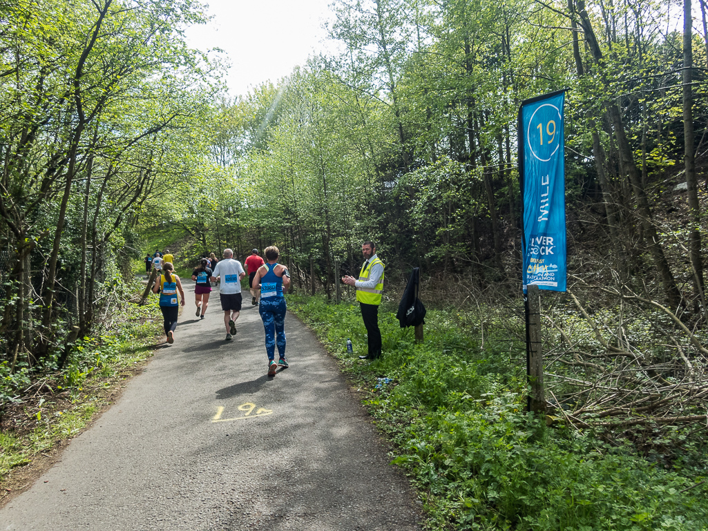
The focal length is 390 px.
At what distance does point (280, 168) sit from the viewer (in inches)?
675

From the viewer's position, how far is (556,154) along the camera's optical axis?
3781 millimetres

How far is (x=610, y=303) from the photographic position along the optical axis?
22.3 ft

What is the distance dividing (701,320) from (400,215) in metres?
13.0

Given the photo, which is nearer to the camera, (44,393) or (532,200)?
(532,200)

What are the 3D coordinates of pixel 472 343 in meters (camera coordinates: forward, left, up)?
(7.60, -2.30, -1.52)

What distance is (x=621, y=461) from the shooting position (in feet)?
11.5

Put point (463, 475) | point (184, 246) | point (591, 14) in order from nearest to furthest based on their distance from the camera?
point (463, 475)
point (591, 14)
point (184, 246)

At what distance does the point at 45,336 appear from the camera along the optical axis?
7.05 metres

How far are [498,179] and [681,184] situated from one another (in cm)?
658

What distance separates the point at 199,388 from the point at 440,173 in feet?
28.4

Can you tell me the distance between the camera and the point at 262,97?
110 ft

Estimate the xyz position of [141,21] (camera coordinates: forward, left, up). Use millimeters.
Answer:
(7434, 4048, 4653)

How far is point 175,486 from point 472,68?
46.8 ft

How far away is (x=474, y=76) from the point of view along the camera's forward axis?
11.8 m

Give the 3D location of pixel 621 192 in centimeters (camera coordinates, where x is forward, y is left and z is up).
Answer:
(980, -670, 184)

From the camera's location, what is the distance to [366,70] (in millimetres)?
16031

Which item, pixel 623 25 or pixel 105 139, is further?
pixel 623 25

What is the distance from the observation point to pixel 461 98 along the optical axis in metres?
12.9

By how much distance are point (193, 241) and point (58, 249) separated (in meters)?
32.0

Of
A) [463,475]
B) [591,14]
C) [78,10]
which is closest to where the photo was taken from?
[463,475]

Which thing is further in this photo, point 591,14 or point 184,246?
point 184,246

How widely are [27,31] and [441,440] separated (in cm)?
754
